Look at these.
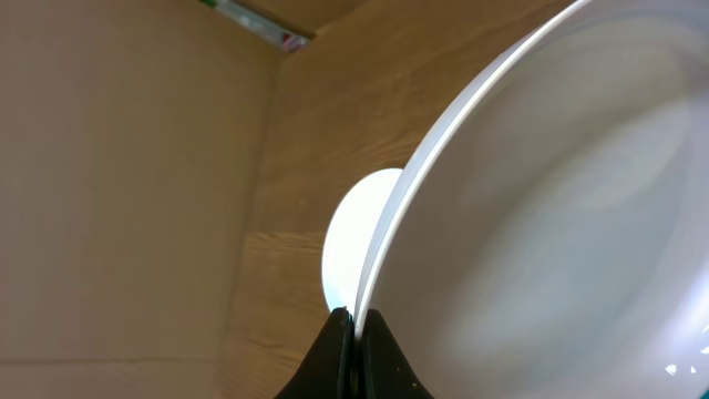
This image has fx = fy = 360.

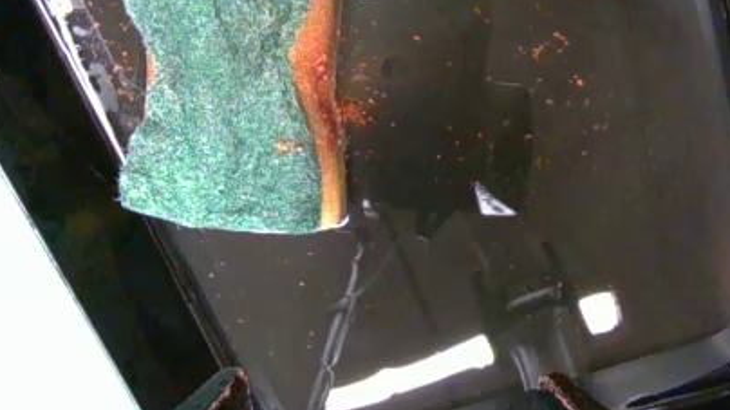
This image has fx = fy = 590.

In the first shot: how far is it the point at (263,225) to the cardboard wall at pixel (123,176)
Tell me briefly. Roughly 9.5 inches.
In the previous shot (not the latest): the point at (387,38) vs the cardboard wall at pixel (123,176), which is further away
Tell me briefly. The farther one is the cardboard wall at pixel (123,176).
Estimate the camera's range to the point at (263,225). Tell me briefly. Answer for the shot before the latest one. It's about 25.7 inches away.
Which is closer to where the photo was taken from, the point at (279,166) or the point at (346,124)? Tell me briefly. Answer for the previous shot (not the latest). That would be the point at (346,124).
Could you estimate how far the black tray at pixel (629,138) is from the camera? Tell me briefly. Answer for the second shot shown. The depth is 6.4 inches.
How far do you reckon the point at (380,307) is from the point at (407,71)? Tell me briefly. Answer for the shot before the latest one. Looks like 15.7 inches.
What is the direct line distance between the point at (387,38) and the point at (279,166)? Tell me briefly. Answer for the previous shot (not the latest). I get 11.6 inches.
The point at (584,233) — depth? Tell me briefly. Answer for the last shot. The point at (584,233) sits about 6.8 inches away.
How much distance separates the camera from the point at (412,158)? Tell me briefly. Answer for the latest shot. Somewhere near 6.7 inches.
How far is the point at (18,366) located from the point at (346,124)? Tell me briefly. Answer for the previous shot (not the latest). I'd say 22.8 inches.
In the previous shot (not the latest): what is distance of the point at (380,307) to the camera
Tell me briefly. About 4.1 inches from the camera.
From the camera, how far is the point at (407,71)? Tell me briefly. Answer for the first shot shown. I'd estimate 17.6 inches.
